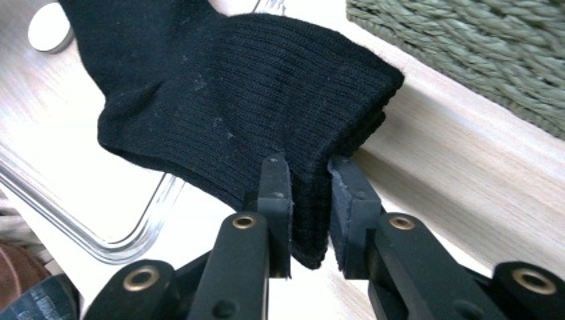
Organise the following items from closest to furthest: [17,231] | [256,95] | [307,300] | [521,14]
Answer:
[521,14]
[256,95]
[307,300]
[17,231]

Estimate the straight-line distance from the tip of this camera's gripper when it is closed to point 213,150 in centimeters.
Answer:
3.9

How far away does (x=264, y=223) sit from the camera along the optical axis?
69 mm

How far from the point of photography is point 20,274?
0.617 feet

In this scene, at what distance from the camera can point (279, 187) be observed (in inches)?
3.08

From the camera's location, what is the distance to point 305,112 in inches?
3.89

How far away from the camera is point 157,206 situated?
0.519 ft

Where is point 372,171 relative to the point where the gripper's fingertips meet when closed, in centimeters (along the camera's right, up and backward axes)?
(3.3, 0.1, -2.0)

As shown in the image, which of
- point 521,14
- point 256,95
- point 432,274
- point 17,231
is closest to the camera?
point 432,274

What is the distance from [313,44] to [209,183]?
68mm

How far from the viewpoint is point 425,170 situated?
12.7 cm

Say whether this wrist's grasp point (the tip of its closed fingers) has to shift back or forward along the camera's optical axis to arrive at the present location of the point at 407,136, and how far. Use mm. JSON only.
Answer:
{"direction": "forward", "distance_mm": 18}

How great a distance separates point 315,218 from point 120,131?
0.117m

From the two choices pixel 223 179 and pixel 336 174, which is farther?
pixel 223 179

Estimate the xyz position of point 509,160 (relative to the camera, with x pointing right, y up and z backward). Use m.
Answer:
(0.094, 0.000, -0.119)

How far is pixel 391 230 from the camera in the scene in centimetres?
6.7

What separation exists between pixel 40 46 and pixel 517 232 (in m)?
0.291

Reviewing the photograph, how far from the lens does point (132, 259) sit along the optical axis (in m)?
0.157

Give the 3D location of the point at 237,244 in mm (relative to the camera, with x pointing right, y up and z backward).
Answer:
(-9, -18, -62)

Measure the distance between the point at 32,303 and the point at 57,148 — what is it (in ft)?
0.295

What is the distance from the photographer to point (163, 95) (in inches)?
5.79

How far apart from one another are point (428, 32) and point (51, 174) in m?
0.223

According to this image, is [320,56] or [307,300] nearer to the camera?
[320,56]

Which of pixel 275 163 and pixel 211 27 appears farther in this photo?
pixel 211 27

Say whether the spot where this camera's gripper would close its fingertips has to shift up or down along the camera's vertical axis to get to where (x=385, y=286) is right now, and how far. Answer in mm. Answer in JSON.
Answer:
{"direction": "down", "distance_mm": 23}

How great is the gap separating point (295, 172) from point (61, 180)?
163 mm

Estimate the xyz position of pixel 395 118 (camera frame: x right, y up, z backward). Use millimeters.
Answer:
(52, 19, -134)
